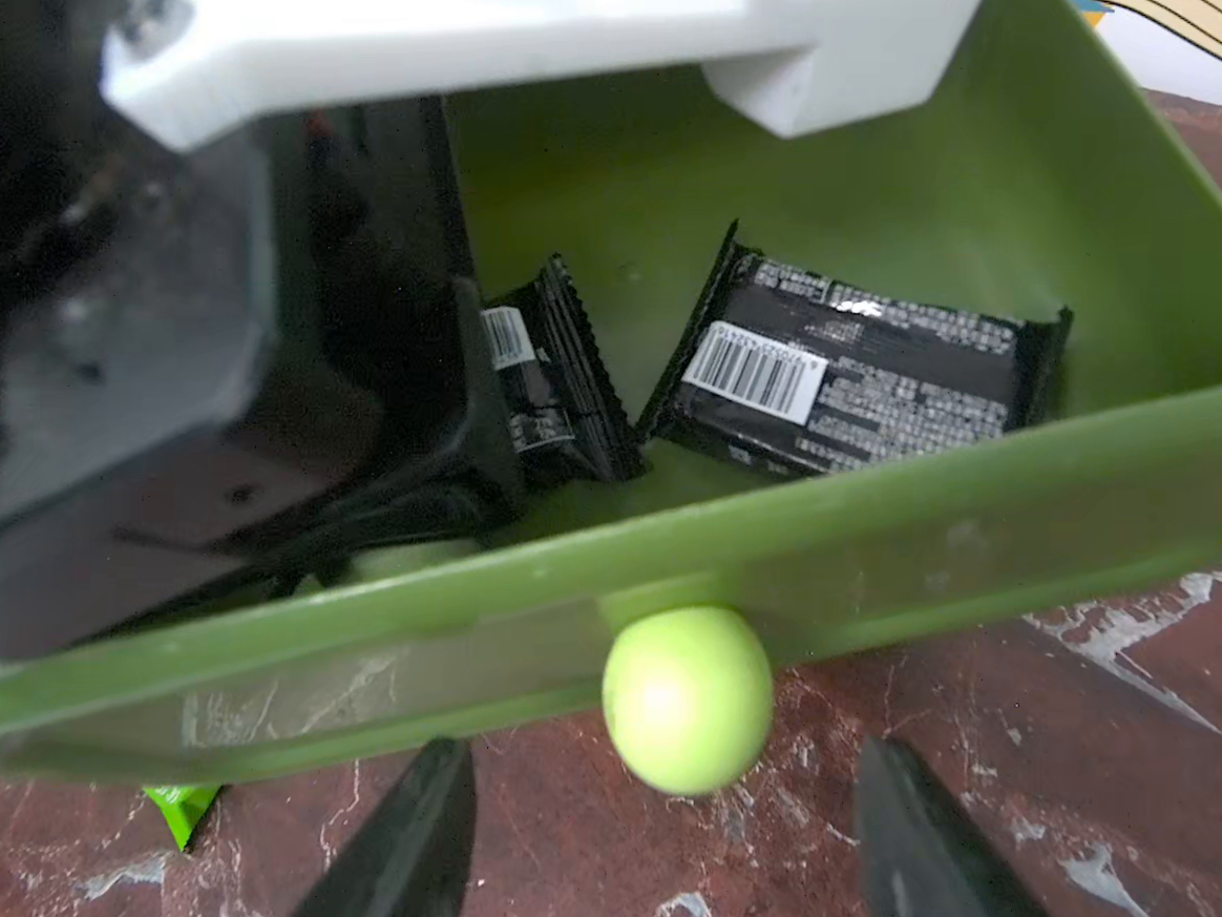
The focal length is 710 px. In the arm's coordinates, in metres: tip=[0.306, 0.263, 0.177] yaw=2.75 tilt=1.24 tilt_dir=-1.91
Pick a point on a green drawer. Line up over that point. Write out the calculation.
Green drawer: pixel (1087, 458)
Where the gripper would land: (665, 774)
Error right in the picture ≈ 0.050 m
Error up in the picture ≈ 0.016 m
Picture right, in the arm's axes = (cos(yaw), sin(yaw)) = (cos(2.75), sin(2.75)) = (-0.924, 0.382)
Picture up, in the arm's axes = (-sin(yaw), cos(yaw)) = (-0.382, -0.924)
Move = error right × picture right + error up × picture up = 0.050 × (-0.924, 0.382) + 0.016 × (-0.382, -0.924) = (-0.052, 0.004) m
Goal = tip + move = (0.306, 0.263) + (-0.052, 0.004) = (0.254, 0.267) m
Distance to move = √((-0.052)² + 0.004²) = 0.052 m
Lined up already (within 0.02 m)? 0.052 ≥ 0.02, so no
